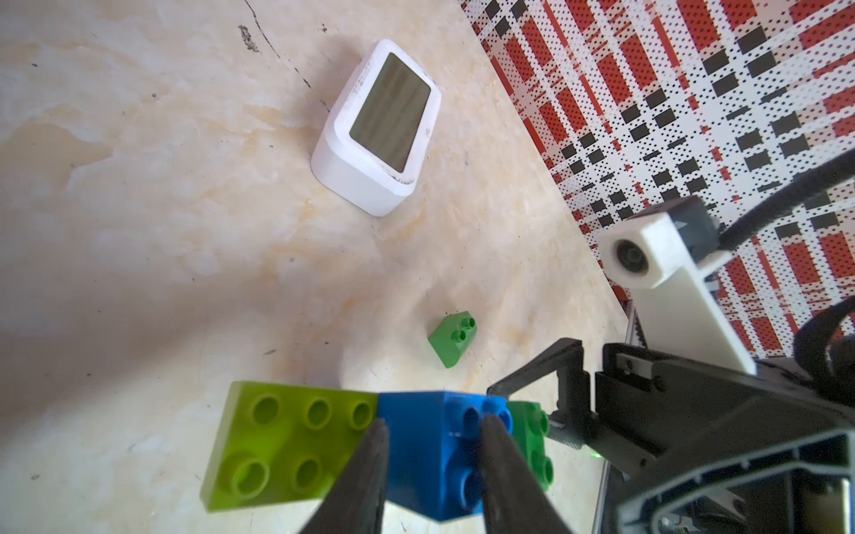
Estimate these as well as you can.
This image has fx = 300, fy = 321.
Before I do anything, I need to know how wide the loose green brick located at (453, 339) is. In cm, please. My estimate is 3.0 cm.
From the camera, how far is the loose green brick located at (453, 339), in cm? Looks like 24.2 cm.
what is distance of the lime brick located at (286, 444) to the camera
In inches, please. The camera is 3.6 in from the lime brick located at (286, 444).
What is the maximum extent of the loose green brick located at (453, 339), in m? Around 0.043 m, longest side.
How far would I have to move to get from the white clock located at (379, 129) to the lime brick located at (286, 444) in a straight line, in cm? Around 20.1 cm.
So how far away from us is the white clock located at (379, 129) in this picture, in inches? It's roughly 9.0 in from the lens.
